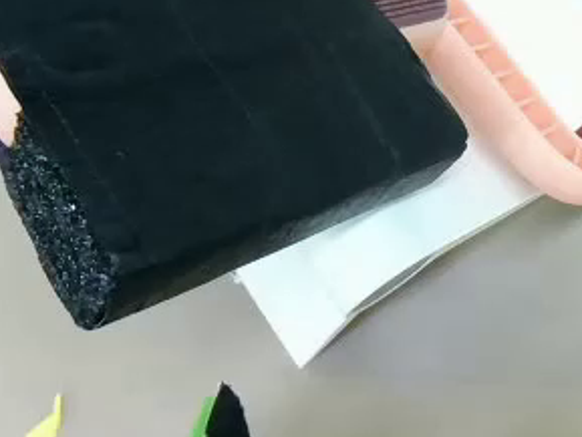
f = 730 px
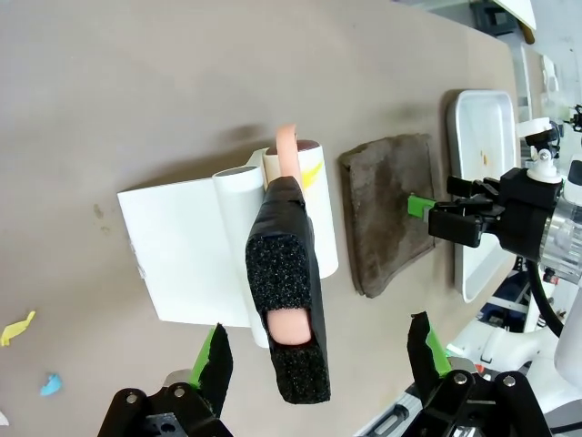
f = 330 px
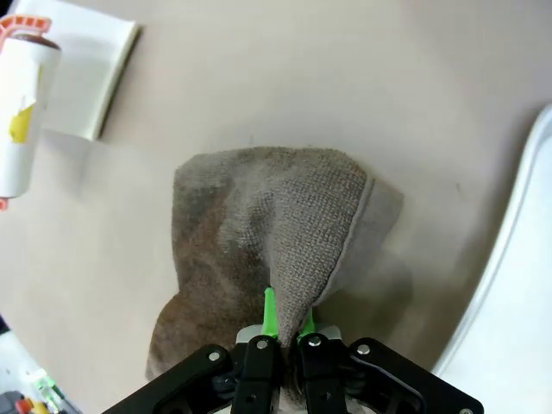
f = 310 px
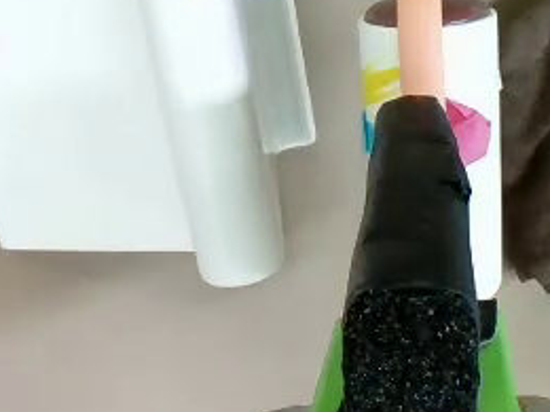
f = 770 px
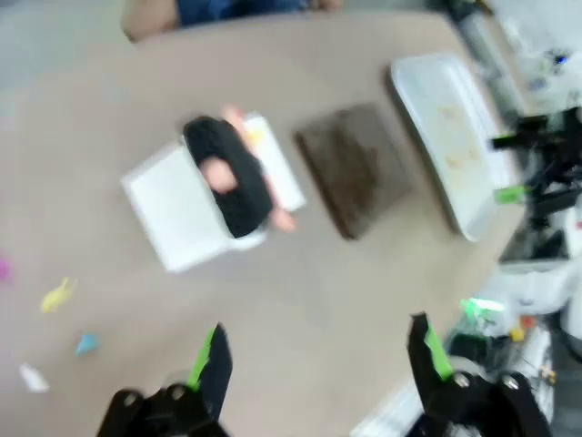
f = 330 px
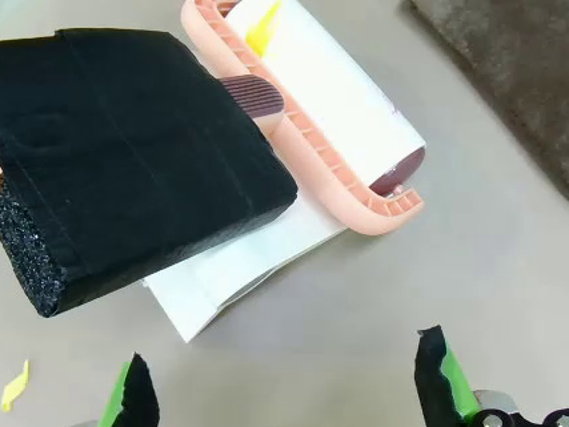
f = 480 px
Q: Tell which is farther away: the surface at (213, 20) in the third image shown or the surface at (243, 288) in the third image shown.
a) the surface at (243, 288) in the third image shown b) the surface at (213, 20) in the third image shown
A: b
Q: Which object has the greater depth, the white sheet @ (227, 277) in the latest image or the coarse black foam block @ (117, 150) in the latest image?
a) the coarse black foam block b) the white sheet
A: b
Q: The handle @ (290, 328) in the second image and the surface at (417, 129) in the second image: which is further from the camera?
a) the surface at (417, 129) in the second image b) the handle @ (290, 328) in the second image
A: a
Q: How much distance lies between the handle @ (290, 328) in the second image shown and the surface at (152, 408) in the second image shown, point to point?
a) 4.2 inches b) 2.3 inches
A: b
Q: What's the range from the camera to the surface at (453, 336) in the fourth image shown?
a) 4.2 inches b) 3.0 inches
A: a
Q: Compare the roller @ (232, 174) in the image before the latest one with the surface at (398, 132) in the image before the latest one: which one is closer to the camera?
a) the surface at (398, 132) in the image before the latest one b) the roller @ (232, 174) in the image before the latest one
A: b
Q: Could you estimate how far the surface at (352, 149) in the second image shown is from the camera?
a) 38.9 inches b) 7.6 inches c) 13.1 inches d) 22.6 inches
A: c
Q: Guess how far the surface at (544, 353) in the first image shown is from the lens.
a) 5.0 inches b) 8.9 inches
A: b
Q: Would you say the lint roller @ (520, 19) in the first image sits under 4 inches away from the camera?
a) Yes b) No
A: b
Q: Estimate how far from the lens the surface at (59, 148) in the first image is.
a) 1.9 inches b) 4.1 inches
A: b
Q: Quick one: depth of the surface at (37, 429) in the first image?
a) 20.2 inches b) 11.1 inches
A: b
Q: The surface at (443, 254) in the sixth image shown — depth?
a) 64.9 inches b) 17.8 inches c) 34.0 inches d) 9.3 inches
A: d
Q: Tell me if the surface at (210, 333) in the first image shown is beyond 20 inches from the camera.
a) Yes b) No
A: b
